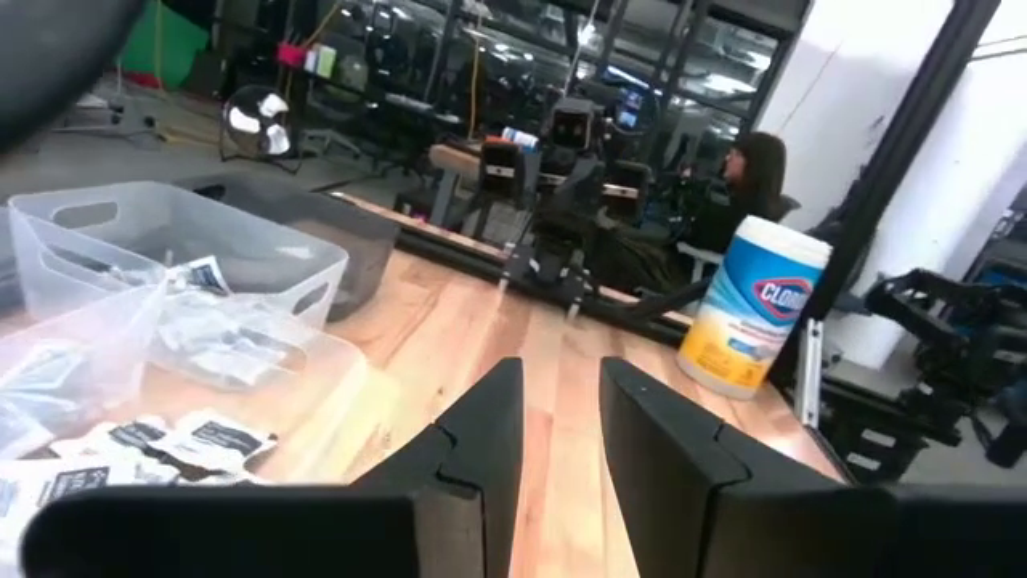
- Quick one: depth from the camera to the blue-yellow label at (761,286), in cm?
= 60.5
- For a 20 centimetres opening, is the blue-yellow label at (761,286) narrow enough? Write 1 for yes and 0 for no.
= 1
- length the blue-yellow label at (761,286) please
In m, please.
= 0.163
